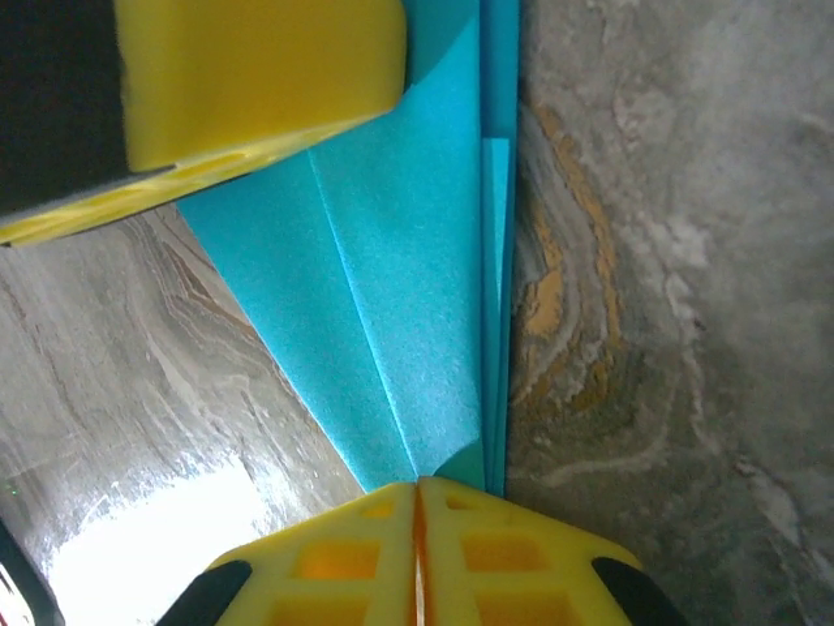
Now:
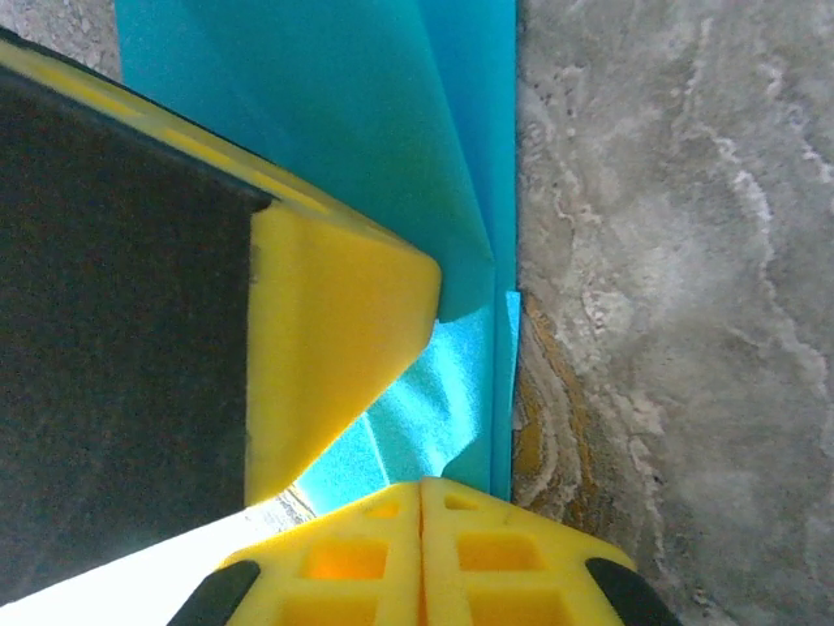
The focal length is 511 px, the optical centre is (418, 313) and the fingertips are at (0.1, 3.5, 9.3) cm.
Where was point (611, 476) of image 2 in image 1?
[642, 326]
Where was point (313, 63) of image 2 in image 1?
out of view
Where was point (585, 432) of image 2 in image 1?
[613, 275]
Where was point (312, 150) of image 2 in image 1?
out of view
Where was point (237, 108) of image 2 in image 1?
out of view
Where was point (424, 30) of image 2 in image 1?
out of view
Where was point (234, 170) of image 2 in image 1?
out of view
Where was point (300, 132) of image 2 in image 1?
out of view
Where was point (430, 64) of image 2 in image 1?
out of view
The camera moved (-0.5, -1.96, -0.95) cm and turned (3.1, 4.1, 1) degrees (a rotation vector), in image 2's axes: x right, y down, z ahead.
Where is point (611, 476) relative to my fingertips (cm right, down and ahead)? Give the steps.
Same point in image 1: (642, 326)
Lens distortion: small
Corrected for the turn = (642, 326) rotated by (-3.1, -4.1, -1) degrees = (601, 349)
Parallax in y = 349 - 476 = -127 px
Pixels from centre = 349 - 313 = 36 px
Depth = (focal length * move down - pixels from centre * move ahead) / parallax = (511 * (-1.96) - 36 * (-0.95)) / (-127) = (-1001.56 - (-34.2)) / (-127) = -967.36 / (-127) = 7.6 cm
Right of the camera = (x - centre x) * depth / focal length = (611 - 418) * 7.6 / 511 = 2.9 cm
Down from the camera = (y - centre y) * depth / focal length = (476 - 313) * 7.6 / 511 = 2.4 cm
From the fingertips = (right, down, depth) - fingertips = (2.9, 2.4, 7.6) - (0.1, 3.5, 9.3) = (2.8, -1.1, -1.7) cm
If I closed now, would that point be between the fingertips? maybe
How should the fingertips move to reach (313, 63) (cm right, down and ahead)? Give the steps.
Same point in image 1: out of view, so can't triangulate
Estimated depth: about 8.8 cm
Right of the camera = (x - centre x) * depth / focal length = (313 - 418) * 8.8 / 511 = -1.8 cm
Down from the camera = (y - centre y) * depth / focal length = (63 - 313) * 8.8 / 511 = -4.3 cm
From the fingertips = (right, down, depth) - fingertips = (-1.8, -4.3, 8.8) - (0.1, 3.5, 9.3) = (-1.9, -7.8, -0.5) cm
If I closed now, would that point be between the fingertips? no
